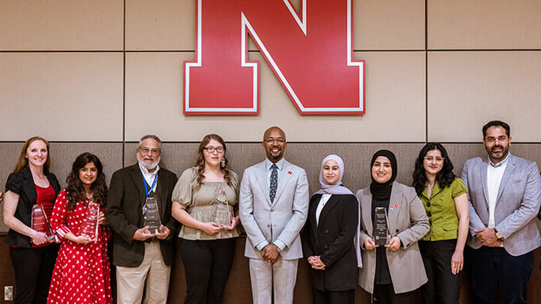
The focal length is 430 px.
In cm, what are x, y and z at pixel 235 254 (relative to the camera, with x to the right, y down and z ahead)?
(-31, 90, 371)

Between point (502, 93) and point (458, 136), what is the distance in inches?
21.8

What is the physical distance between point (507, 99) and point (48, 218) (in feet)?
13.1

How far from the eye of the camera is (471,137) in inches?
151

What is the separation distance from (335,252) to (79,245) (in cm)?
191

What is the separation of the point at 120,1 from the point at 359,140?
8.21ft

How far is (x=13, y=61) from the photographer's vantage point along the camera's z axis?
12.9ft

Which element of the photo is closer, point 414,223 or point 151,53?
point 414,223

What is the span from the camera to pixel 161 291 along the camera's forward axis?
3367 millimetres

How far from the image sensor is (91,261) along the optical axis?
320 cm

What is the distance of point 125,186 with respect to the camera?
332cm

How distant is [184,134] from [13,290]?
203cm

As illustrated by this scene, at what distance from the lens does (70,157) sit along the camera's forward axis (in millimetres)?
3841

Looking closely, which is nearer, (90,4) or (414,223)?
(414,223)

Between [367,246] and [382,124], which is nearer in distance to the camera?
[367,246]

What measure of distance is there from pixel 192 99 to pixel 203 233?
125 centimetres

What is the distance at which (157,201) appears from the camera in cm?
333

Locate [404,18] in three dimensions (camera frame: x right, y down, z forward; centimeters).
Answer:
(120, -119, 389)

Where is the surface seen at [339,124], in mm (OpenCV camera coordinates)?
(615, -247, 3842)

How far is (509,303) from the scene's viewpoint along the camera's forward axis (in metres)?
3.27

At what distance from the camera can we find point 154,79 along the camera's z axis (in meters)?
3.89
